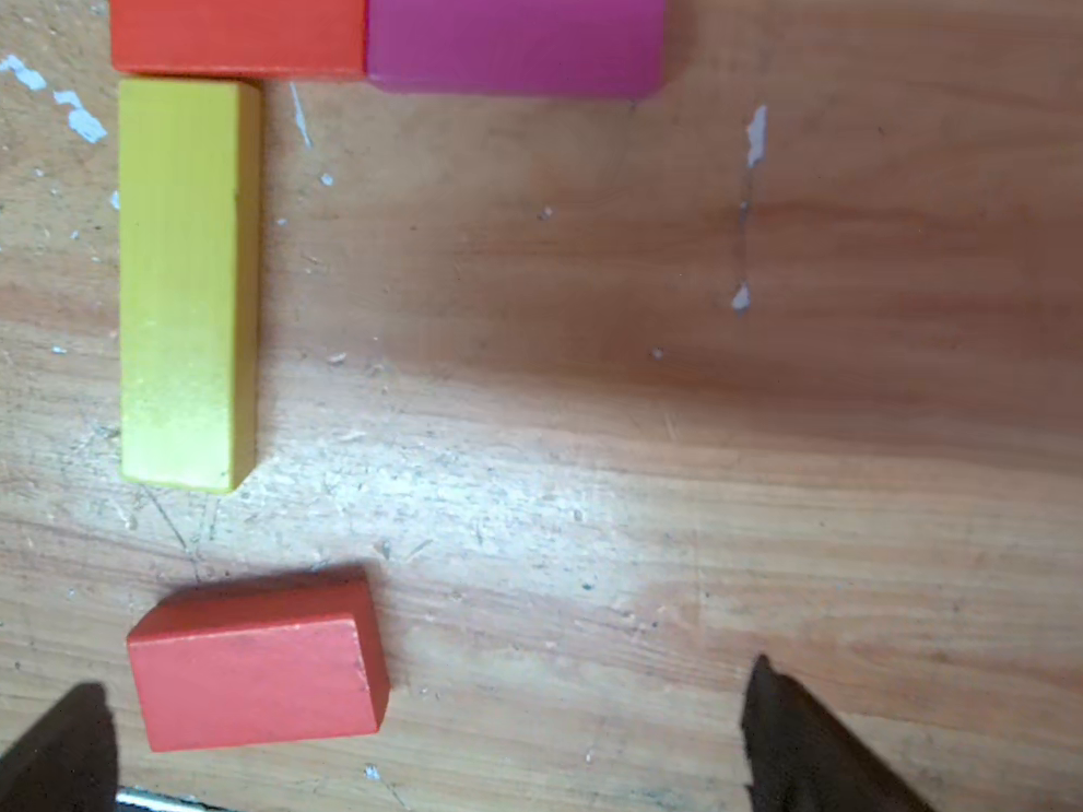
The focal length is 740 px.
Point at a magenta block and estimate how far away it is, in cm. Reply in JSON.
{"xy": [516, 13], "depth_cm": 15.0}
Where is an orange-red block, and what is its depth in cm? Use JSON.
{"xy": [237, 2], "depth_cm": 15.8}
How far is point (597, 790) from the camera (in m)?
0.185
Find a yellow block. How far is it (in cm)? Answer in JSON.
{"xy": [188, 281], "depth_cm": 16.9}
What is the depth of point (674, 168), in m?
0.164
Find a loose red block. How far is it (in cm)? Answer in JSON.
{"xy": [254, 669], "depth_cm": 17.9}
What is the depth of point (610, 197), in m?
0.166
